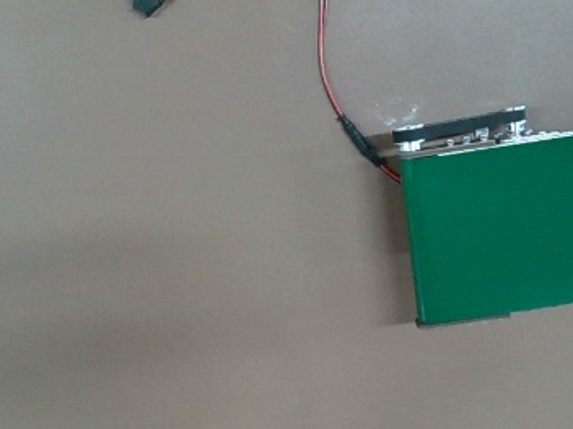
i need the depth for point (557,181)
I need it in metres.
0.539 meters.

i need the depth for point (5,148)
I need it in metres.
0.594 meters.

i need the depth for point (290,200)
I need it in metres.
0.610 meters.

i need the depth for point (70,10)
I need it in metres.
0.572 meters.

